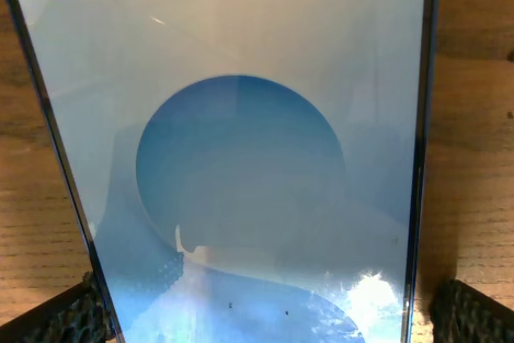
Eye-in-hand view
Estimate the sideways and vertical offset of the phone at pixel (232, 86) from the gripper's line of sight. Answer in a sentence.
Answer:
In the wrist camera view, aligning the jaws with the phone takes a move of 0.3 inches left and 2.2 inches up.
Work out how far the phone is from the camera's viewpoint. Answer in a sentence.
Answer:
The phone sits 2.8 inches from the camera.
